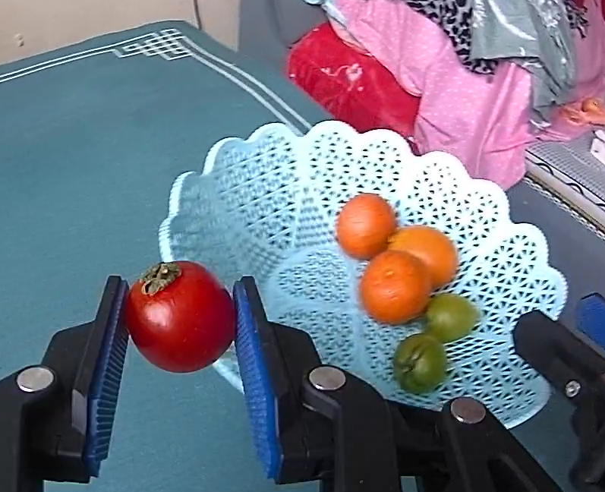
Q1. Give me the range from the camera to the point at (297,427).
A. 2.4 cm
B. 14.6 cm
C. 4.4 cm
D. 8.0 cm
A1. D

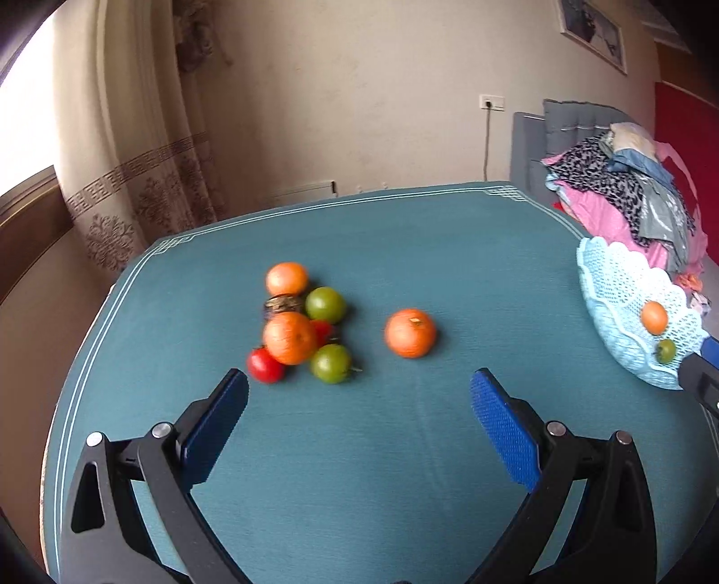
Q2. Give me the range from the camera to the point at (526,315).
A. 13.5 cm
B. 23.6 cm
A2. B

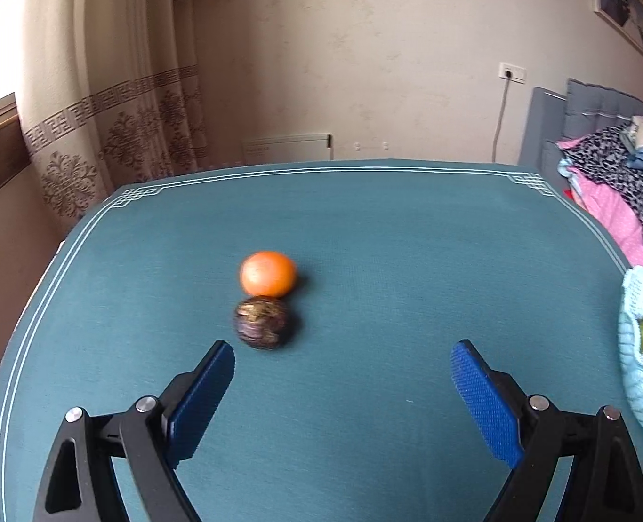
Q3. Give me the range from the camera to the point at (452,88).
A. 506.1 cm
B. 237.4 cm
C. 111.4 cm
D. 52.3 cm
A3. C

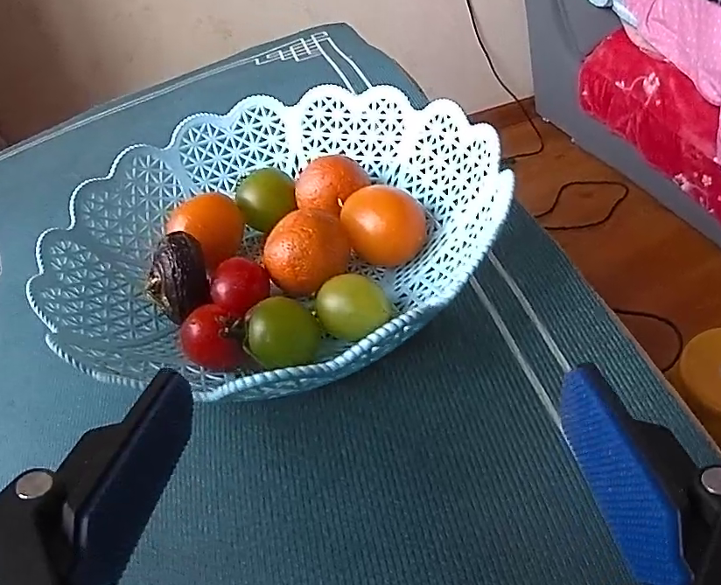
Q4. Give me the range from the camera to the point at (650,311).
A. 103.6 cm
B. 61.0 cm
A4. A

